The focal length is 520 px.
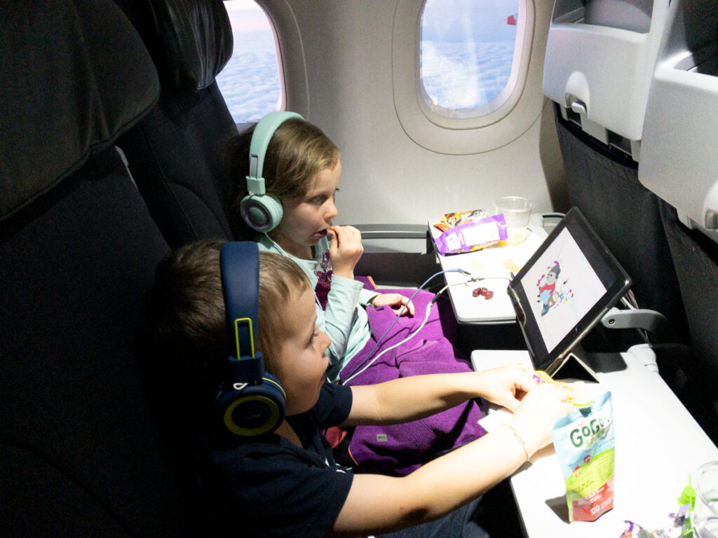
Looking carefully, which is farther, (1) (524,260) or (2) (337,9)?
(2) (337,9)

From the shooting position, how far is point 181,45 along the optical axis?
4.28 ft

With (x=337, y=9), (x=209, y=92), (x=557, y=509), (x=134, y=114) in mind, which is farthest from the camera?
(x=337, y=9)

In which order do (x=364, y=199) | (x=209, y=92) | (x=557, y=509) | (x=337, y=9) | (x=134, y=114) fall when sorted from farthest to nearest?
(x=364, y=199)
(x=337, y=9)
(x=209, y=92)
(x=134, y=114)
(x=557, y=509)

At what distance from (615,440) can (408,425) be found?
49 centimetres

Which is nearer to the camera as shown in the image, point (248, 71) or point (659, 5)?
point (659, 5)

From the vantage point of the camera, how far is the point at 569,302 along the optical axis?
112 centimetres

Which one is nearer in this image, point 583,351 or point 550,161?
point 583,351

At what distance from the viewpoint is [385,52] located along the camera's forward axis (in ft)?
6.88

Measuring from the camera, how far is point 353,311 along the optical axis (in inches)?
56.7

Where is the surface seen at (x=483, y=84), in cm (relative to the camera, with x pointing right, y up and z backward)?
(53, 79, -223)

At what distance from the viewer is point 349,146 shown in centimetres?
231

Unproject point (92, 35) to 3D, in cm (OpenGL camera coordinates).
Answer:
(-46, 41, -91)

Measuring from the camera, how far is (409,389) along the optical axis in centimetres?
111

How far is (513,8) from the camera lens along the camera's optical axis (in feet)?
6.66

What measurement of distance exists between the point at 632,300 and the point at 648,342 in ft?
0.37

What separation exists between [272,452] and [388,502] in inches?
8.3

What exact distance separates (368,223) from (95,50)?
165 centimetres

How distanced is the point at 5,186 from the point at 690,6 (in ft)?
3.52

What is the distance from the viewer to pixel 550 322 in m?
1.16

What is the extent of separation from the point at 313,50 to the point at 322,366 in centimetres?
162

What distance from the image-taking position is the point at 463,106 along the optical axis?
2.26 metres

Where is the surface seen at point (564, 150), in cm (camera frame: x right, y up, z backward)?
(69, 40, -176)
